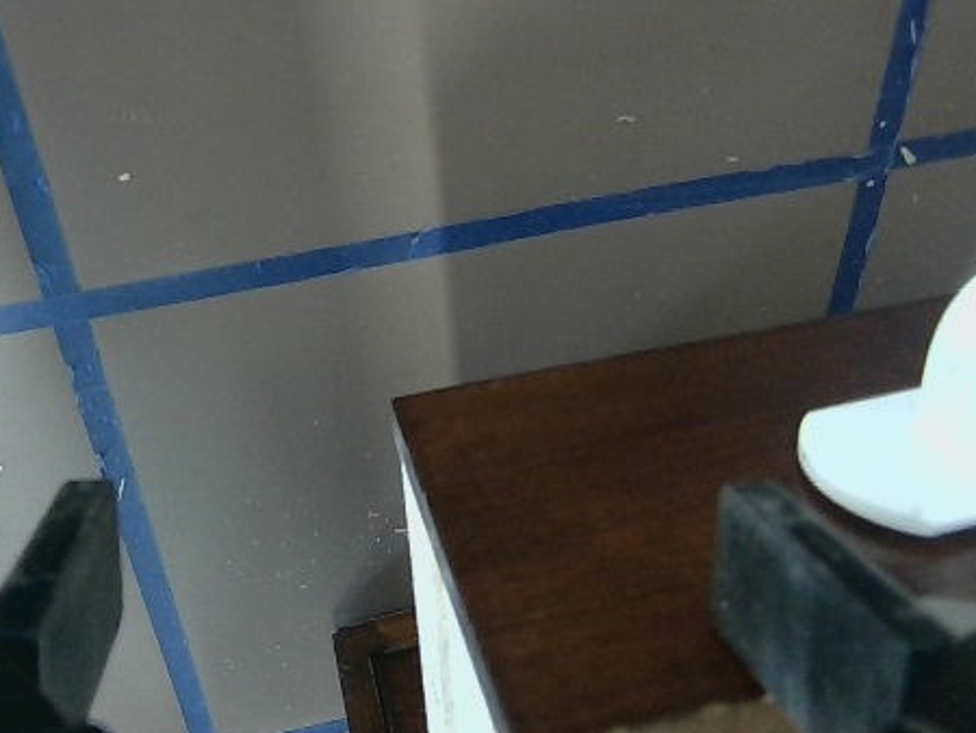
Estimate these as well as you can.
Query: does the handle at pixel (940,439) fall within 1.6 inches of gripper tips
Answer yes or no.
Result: No
